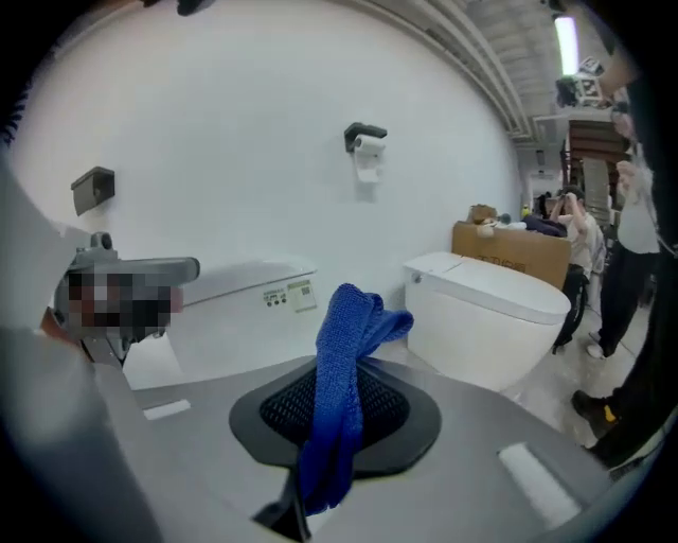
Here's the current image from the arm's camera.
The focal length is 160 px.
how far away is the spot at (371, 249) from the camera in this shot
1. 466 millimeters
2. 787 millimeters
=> 2
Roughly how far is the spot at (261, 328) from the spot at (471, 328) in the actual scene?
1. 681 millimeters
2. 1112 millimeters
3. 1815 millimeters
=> 1
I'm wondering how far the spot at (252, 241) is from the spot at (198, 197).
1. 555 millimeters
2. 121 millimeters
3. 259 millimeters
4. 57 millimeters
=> 3
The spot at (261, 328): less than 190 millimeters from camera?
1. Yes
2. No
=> 2
